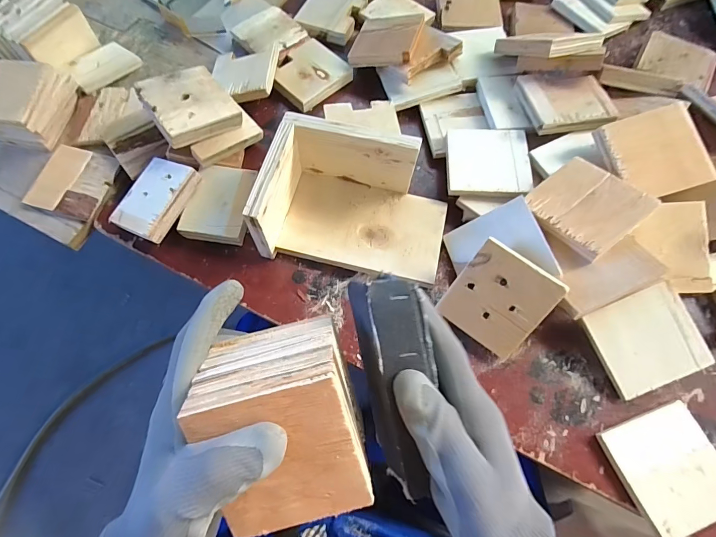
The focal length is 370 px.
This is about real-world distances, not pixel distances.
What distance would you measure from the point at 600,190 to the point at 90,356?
4.027 ft

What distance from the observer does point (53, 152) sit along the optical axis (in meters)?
0.448

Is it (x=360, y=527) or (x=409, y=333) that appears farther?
(x=360, y=527)

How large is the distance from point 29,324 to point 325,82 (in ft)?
3.598

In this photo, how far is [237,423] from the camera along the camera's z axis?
19.5cm

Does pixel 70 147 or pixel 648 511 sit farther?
pixel 70 147

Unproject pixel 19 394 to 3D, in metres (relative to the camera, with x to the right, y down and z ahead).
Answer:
(-0.896, 0.332, 0.945)

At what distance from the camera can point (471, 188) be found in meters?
0.415

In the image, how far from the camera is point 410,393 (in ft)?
0.736

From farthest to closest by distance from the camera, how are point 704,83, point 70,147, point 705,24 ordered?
1. point 705,24
2. point 704,83
3. point 70,147

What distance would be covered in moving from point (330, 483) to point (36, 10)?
0.661 meters

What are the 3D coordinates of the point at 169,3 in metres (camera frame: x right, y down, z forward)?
(-0.280, -0.393, 0.519)

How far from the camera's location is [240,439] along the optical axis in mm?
187

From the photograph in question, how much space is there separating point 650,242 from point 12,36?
30.56 inches

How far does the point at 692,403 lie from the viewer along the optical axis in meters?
0.385

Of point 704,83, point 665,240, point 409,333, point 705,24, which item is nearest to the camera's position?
point 409,333

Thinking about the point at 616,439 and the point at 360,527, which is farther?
the point at 360,527

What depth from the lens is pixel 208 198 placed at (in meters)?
0.415

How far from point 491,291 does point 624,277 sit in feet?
0.376

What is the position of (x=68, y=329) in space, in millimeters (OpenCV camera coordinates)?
(-828, 172, 1021)

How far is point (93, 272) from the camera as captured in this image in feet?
3.521

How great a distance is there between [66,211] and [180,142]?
0.547ft

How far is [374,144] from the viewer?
0.369 m
